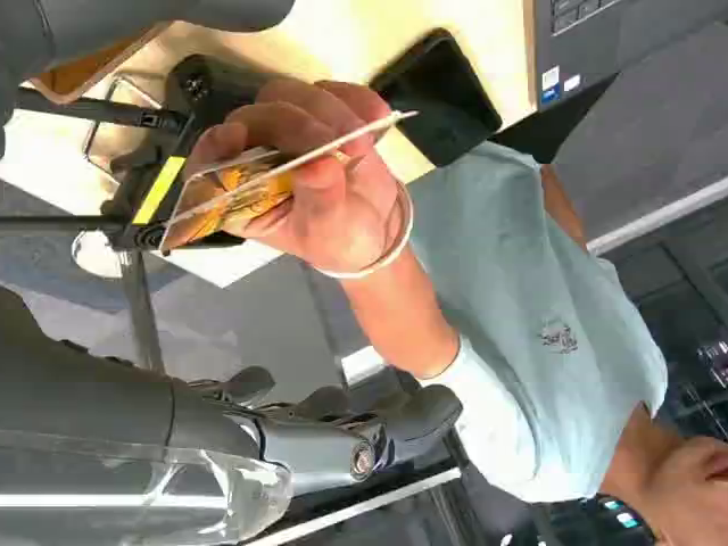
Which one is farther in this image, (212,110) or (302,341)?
(302,341)

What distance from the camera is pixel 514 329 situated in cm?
64.3

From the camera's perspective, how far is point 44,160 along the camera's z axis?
1.206 feet

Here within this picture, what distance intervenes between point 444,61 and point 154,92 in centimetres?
23.9

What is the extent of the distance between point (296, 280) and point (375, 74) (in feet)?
2.586

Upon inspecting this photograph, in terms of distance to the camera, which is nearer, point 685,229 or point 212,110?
point 212,110

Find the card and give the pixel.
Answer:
(279, 171)

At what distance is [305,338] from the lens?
1083 mm

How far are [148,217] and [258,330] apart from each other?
76.5 centimetres

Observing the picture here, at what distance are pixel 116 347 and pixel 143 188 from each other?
2122mm

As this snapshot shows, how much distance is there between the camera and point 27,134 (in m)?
0.343

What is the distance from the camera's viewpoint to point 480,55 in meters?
0.447

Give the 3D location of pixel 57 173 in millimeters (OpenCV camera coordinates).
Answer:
(-252, -82, 383)

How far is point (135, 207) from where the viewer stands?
0.360 metres

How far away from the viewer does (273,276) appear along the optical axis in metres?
1.185

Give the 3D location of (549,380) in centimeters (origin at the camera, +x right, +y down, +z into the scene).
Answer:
(22.5, 13.2, 61.9)

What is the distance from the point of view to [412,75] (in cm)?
42.4
